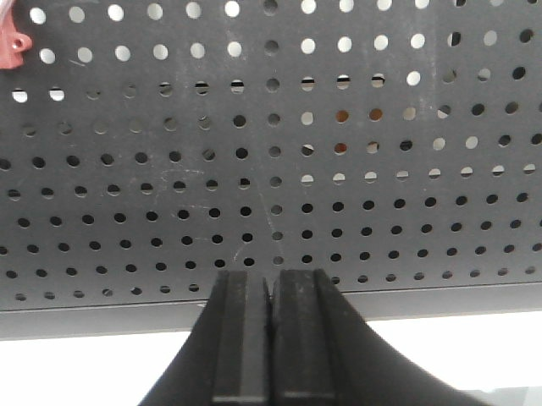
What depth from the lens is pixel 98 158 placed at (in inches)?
8.03

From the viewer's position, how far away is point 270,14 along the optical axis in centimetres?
17.9

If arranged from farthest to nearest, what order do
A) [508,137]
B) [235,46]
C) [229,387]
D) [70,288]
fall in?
1. [70,288]
2. [508,137]
3. [235,46]
4. [229,387]

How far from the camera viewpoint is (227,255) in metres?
0.23

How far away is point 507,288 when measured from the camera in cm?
23.3

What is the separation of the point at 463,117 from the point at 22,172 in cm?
20.9

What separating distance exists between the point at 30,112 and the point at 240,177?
0.10 meters

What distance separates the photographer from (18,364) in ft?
0.74

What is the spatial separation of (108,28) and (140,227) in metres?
0.10

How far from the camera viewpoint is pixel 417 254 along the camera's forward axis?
23.5 cm

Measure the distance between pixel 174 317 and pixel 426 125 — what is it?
15.9 cm

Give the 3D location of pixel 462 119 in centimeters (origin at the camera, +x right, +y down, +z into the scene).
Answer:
(9.1, -3.3, 19.9)

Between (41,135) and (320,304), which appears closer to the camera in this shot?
(320,304)

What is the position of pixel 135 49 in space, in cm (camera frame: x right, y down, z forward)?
(-5.8, -6.1, 18.4)

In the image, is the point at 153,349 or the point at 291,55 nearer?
the point at 291,55

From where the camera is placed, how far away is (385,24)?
0.597ft

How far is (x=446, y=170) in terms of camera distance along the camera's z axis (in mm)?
210

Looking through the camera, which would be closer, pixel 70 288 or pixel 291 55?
pixel 291 55

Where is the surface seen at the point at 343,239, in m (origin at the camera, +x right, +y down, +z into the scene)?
(0.040, 0.027, 0.229)

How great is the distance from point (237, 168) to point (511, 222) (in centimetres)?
15.1

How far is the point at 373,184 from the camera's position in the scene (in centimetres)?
21.2

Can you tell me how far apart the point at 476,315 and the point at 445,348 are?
0.087 feet

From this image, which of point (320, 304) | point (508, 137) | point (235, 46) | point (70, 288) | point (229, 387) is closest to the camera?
point (229, 387)
